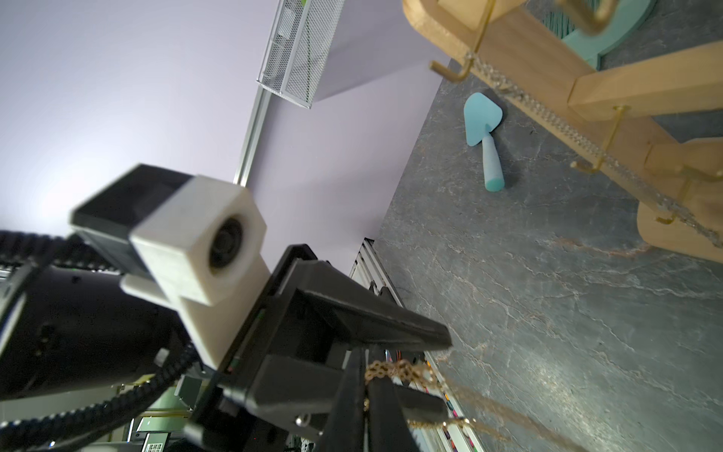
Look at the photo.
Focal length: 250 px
i need the depth for the surface at (532, 86)
Use mm. 128 mm
What depth does the camera see the surface at (255, 361) at? Use mm. 116 mm
Find the depth of the surface at (581, 103). Use mm. 132 mm
Guess how far the surface at (345, 294) is from the lens. Use mm. 137 mm
what depth is the surface at (661, 387) at
Use mm. 198 mm
What is the depth value of the surface at (282, 237)? Use mm. 717 mm
Estimate, in the real 3D scene, the distance from the surface at (282, 237) to the surface at (532, 86). Use mm. 676 mm
